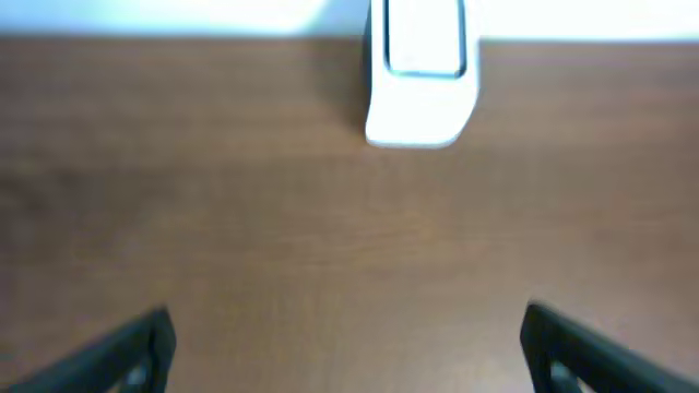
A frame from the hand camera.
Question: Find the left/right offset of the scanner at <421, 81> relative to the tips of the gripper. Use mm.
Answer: Right by 58 mm.

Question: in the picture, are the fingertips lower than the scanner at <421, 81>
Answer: Yes.

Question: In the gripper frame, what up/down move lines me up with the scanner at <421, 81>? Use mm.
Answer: Up by 30 mm.

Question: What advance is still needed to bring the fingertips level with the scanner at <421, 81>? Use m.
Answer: Around 0.231 m.

